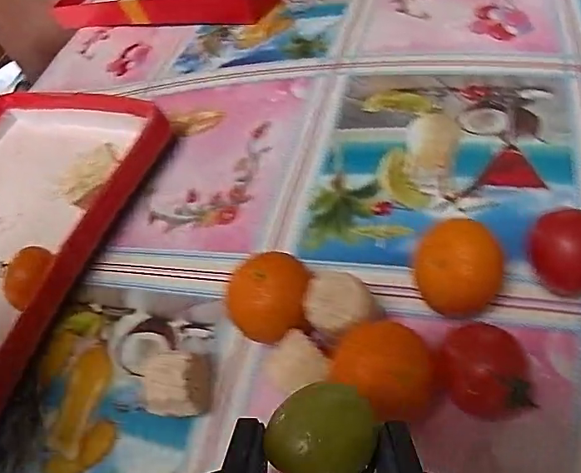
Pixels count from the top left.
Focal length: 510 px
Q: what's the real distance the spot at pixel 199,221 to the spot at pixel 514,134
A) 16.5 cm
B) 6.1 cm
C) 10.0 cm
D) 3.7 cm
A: A) 16.5 cm
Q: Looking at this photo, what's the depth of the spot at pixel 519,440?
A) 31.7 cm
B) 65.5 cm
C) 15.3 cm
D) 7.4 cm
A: C) 15.3 cm
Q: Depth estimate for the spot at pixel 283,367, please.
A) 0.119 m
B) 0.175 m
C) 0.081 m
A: B) 0.175 m
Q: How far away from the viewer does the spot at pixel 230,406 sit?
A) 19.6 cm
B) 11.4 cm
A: A) 19.6 cm
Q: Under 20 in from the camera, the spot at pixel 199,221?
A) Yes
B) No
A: A) Yes
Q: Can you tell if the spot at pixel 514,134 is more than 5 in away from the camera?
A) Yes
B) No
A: A) Yes
